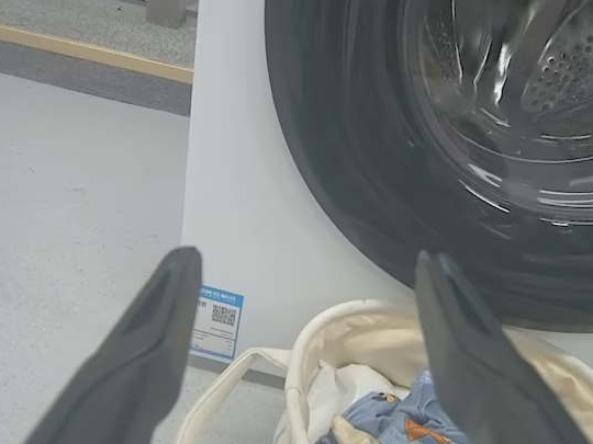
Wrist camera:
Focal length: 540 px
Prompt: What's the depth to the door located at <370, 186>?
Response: 0.44 metres.

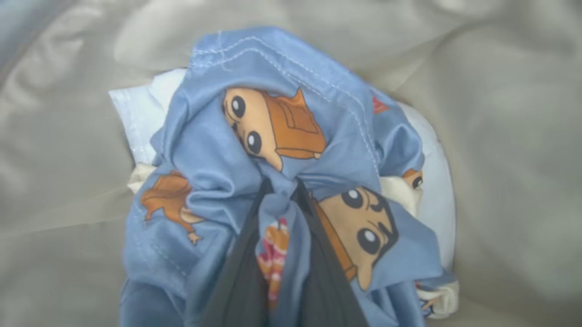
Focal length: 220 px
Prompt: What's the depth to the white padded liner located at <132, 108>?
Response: 0.18 metres.

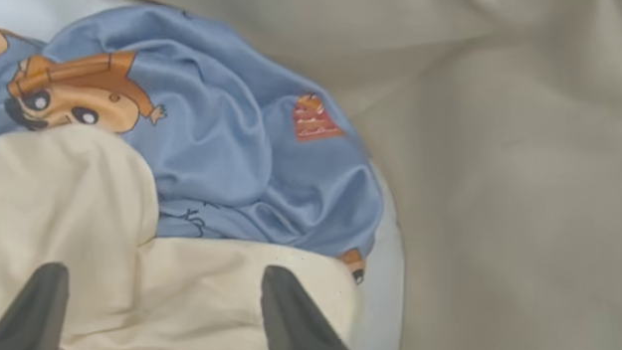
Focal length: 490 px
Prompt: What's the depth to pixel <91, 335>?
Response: 0.15 metres.

